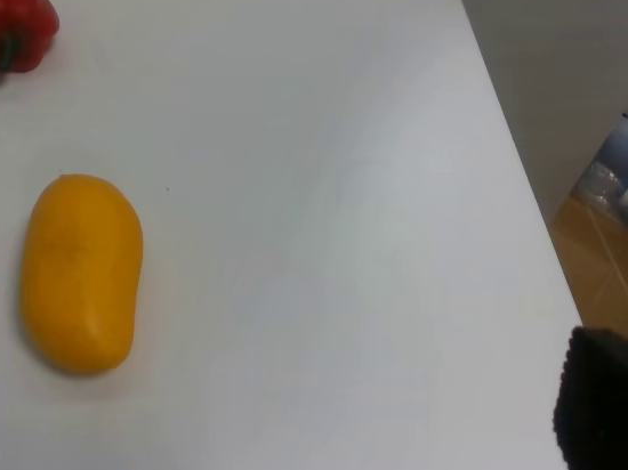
How much approach distance remains between the fingertips and the mango? Give it in inches. Digits only. 9.4
In this wrist-cam shot, is the mango right of the fingers? nope
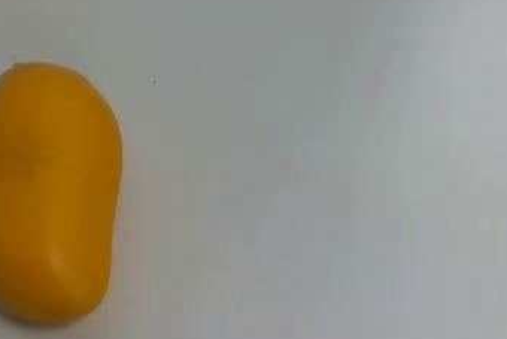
How much approach distance remains between the fingertips and the mango? Give it in inches. Digits only. 9.4
In this wrist-cam shot, is the mango right of the fingers? nope
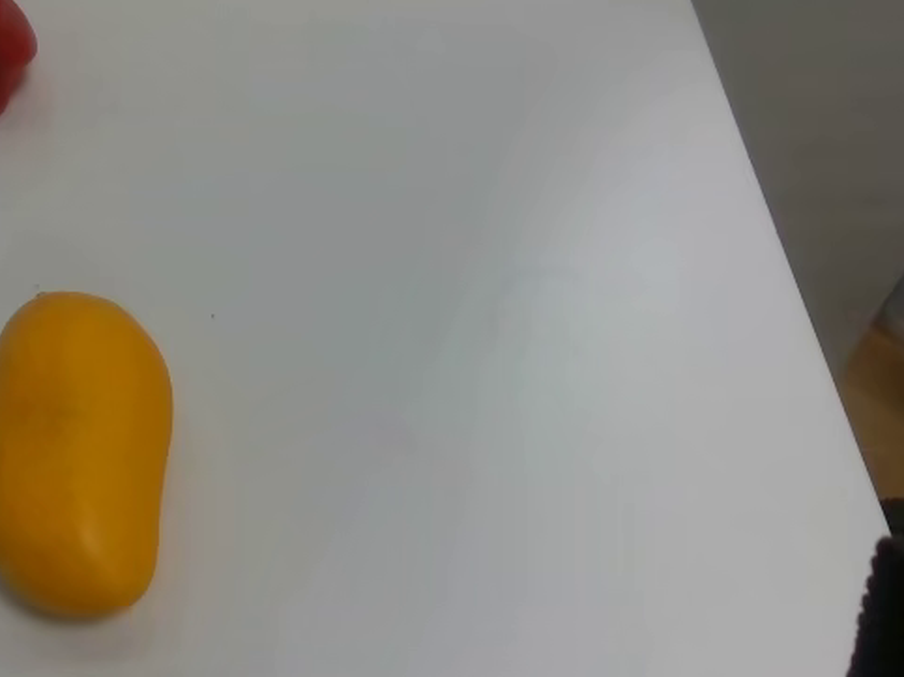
How much approach distance remains between the fingertips and the mango? Give it in inches. Digits only. 9.3
In this wrist-cam shot, is the mango right of the fingers? nope
